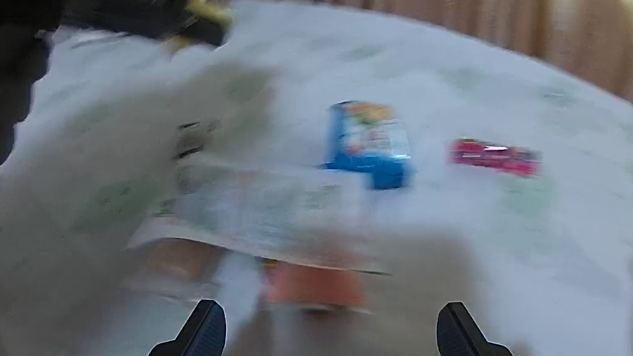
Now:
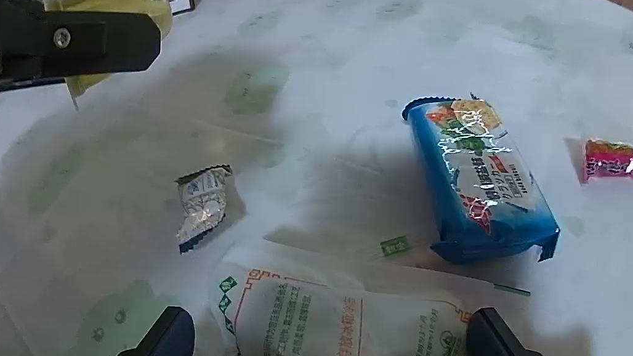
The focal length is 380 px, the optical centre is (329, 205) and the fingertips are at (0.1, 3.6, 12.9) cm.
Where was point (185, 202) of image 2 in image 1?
[181, 136]
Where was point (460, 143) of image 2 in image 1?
[358, 122]
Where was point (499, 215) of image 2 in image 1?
[364, 154]
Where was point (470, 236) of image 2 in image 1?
[343, 162]
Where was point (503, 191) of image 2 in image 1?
[374, 146]
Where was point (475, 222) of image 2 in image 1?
[348, 155]
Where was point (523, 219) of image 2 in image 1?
[381, 160]
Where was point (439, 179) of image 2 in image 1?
[335, 137]
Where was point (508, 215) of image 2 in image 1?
[369, 154]
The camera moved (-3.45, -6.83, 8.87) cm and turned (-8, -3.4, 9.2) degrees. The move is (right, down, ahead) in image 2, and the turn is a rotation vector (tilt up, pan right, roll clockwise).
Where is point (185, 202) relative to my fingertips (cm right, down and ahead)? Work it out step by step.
In image 1: (181, 136)
Lens distortion: small
With the camera's turn undone = (181, 136) rotated by (8, 3.4, -9.2) degrees = (189, 105)
Shift in y = 105 - 202 = -97 px
Pixels from centre = 105 - 205 = -100 px
Depth = (focal length · move down - pixels from centre · move ahead) / shift = (380 · (-6.83) - (-100) · 8.87) / (-97) = (-2595.4 - (-887)) / (-97) = -1708.4 / (-97) = 17.6 cm
Right of the camera ≈ -7.0 cm
Down from the camera ≈ -0.1 cm
From the fingertips = (right, down, depth) - fingertips = (-7.0, -0.1, 17.6) - (0.1, 3.6, 12.9) = (-7.1, -3.7, 4.7) cm
Between the fingers? no
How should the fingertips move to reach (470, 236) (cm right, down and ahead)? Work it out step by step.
In image 1: (343, 162)
Lens distortion: small
With the camera's turn undone = (343, 162) rotated by (8, 3.4, -9.2) degrees = (355, 103)
Shift in y = 103 - 236 = -133 px
Pixels from centre = 103 - 205 = -102 px
Depth = (focal length · move down - pixels from centre · move ahead) / shift = (380 · (-6.83) - (-102) · 8.87) / (-133) = (-2595.4 - (-904.74)) / (-133) = -1690.66 / (-133) = 12.7 cm
Right of the camera ≈ 5.0 cm
Down from the camera ≈ 1.1 cm
From the fingertips = (right, down, depth) - fingertips = (5.0, 1.1, 12.7) - (0.1, 3.6, 12.9) = (4.9, -2.5, -0.2) cm
Between the fingers? no
